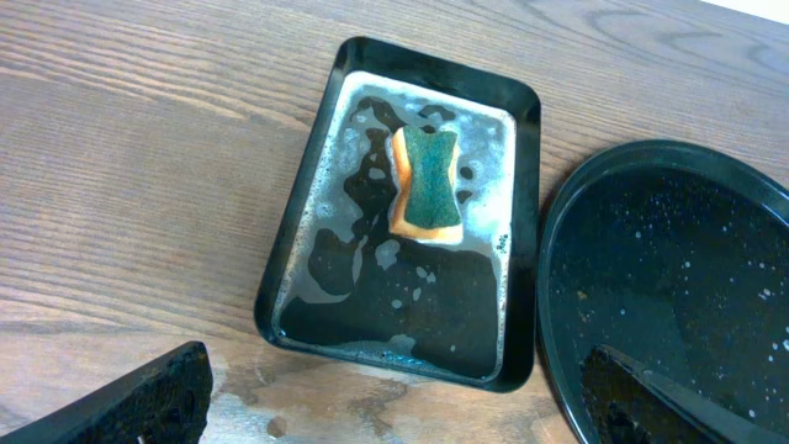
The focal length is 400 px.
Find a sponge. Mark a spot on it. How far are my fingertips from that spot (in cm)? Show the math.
Where the fingertips would meet: pixel (393, 364), depth ≈ 9.5 cm
Sponge: pixel (425, 216), depth ≈ 30.3 cm
Forward = object depth - fingertip depth = 30.3 - 9.5 = 20.8 cm
Right of the fingertips ≈ 2.2 cm
Down from the fingertips ≈ -3.9 cm
Total distance = sqrt(forward^2 + right^2 + down^2) = sqrt(20.8^2 + 2.2^2 + (-3.9)^2) = 21.3 cm
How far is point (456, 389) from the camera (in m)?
0.286
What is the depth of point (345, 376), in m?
0.275
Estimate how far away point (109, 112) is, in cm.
31.6
